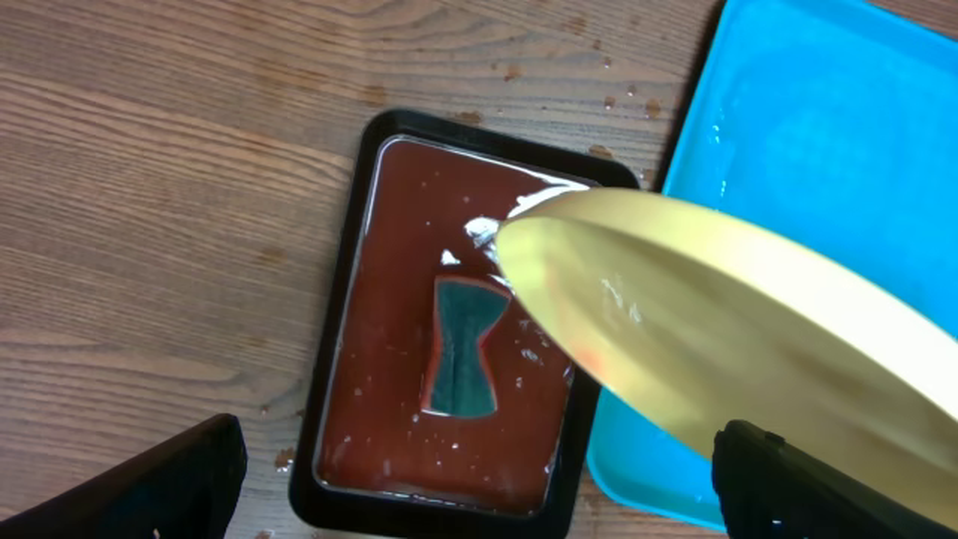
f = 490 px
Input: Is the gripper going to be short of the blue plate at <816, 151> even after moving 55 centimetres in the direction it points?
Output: No.
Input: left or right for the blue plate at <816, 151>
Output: Right.
